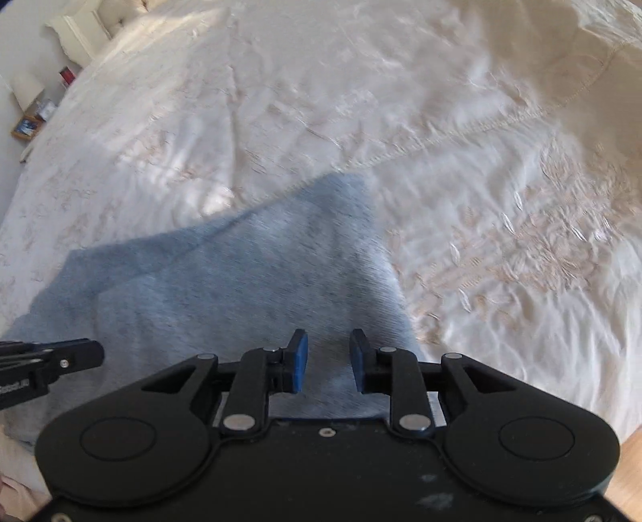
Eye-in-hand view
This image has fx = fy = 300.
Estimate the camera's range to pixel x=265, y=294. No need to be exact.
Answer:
21cm
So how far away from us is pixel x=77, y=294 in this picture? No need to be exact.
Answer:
24cm
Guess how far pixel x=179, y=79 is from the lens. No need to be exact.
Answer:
42cm
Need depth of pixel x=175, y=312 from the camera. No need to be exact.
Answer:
22cm
